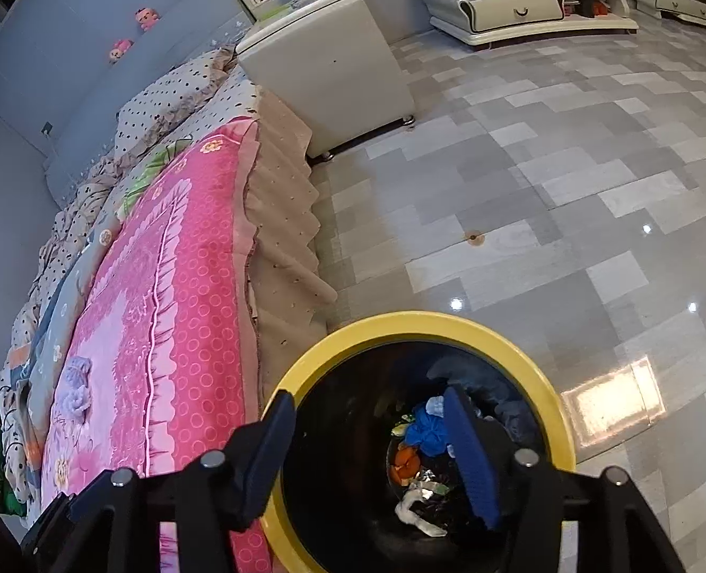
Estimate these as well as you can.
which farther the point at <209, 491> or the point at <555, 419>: The point at <555, 419>
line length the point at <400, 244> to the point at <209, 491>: 874 mm
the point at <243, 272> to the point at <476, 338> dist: 325 mm
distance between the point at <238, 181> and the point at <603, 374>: 826 mm
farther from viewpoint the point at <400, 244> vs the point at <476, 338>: The point at <400, 244>
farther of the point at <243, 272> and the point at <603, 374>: The point at <603, 374>
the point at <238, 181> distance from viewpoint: 564 mm
